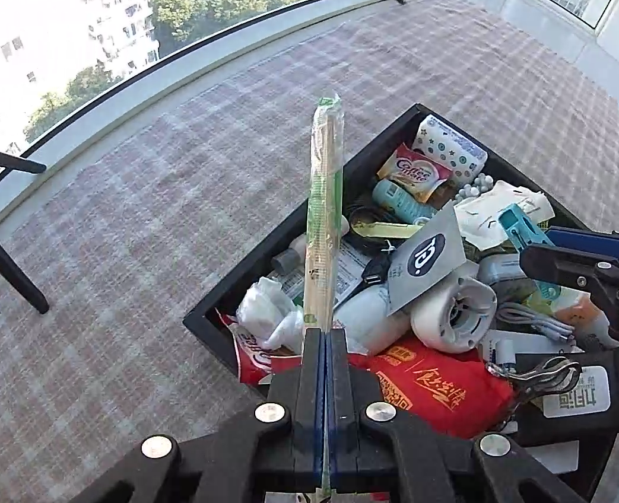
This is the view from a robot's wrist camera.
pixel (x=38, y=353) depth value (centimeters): 24.3
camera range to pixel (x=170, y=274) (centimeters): 29.2
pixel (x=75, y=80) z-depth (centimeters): 31.4
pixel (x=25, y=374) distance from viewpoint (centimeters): 23.1
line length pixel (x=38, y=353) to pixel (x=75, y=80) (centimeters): 28.9
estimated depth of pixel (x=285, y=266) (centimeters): 26.5
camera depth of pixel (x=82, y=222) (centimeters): 30.6
